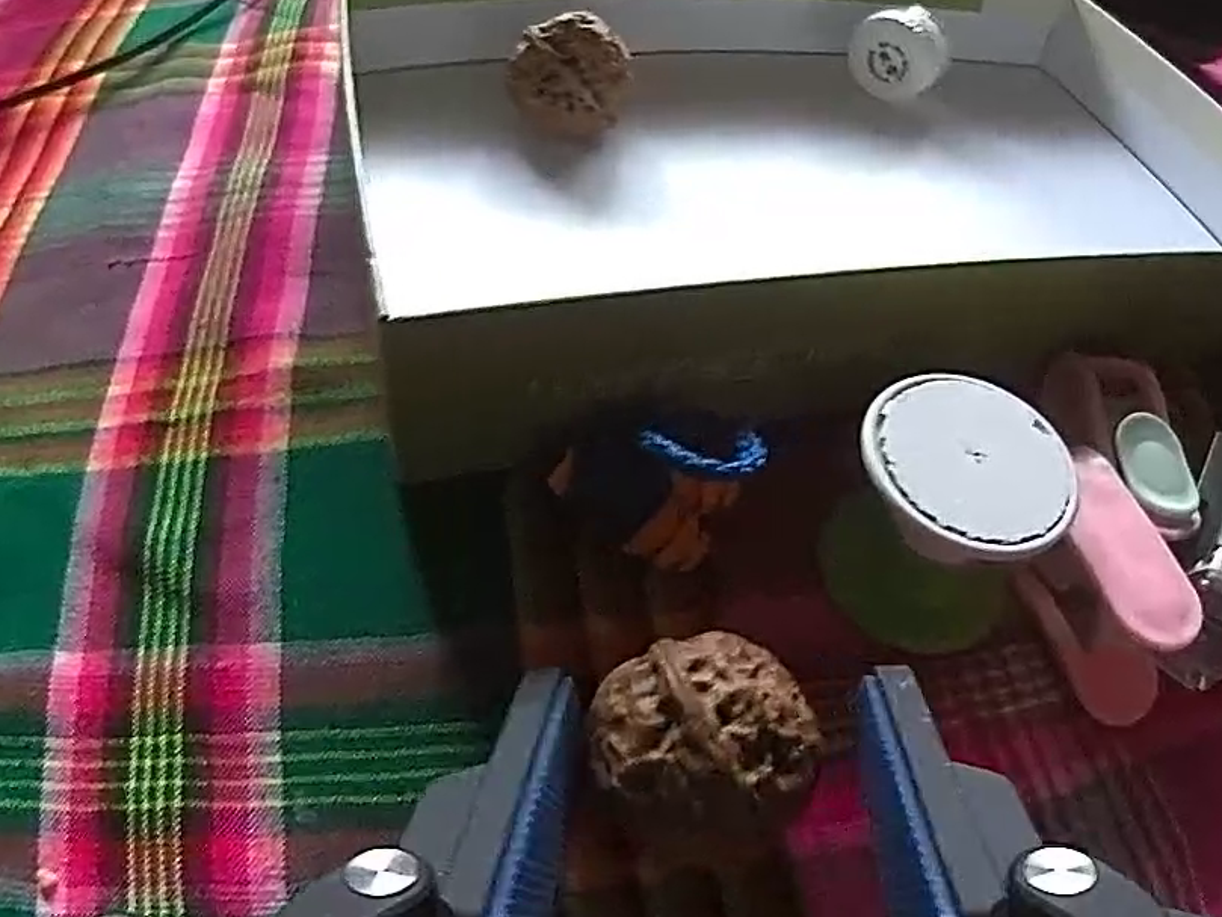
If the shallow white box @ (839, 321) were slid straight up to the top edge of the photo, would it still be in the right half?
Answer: yes
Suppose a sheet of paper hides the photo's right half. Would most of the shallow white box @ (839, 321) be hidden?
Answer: yes
